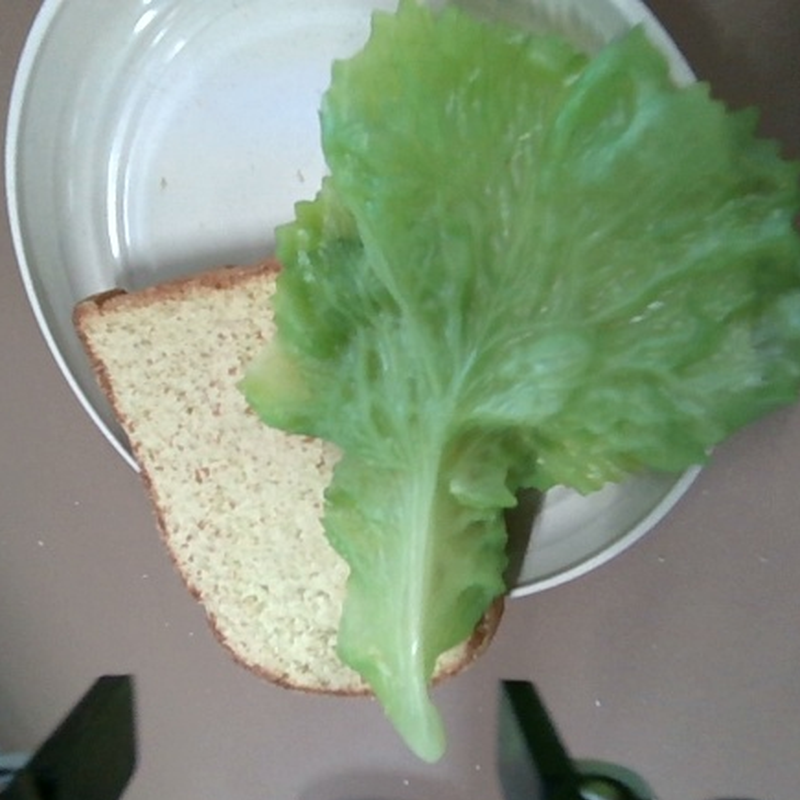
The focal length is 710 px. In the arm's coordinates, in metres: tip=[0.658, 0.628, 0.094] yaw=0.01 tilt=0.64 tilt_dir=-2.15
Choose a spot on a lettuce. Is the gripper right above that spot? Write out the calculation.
Lettuce: at (550, 280)
Going straight down, the gripper lands at: (368, 613)
Error right in the image ≈ 0.030 m
Error up in the image ≈ 0.085 m
Image right, in the arm's axes = (cos(yaw), sin(yaw)) = (cos(0.01), sin(0.01)) = (1.000, 0.010)
Image up, in the arm's axes = (-sin(yaw), cos(yaw)) = (-0.010, 1.000)
Move = error right · image right + error up · image up = 0.030 · (1.000, 0.010) + 0.085 · (-0.010, 1.000) = (0.029, 0.085) m
New position = tip + move = (0.658, 0.628) + (0.029, 0.085) = (0.687, 0.713) m
Distance to move = √(0.029² + 0.085²) = 0.090 m
Lined up (within 0.02 m)? 0.090 ≥ 0.02, so no
